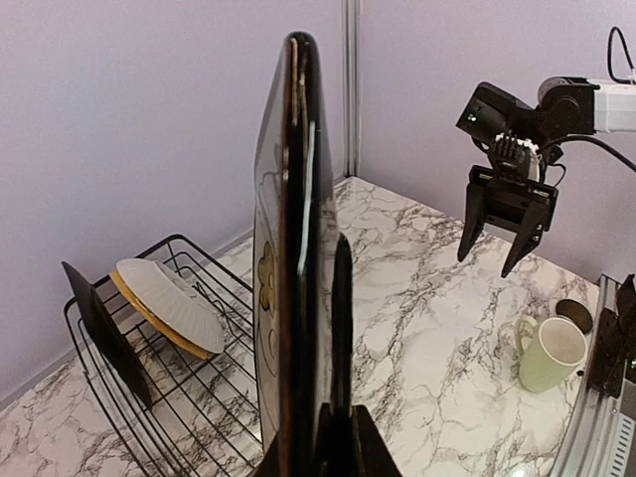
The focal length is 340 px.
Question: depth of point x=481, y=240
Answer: 0.692 m

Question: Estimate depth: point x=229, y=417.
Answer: 0.417 m

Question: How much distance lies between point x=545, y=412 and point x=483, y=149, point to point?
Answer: 0.391 m

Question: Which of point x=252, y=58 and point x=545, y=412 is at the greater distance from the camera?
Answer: point x=252, y=58

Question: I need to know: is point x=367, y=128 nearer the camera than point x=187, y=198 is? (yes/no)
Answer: no

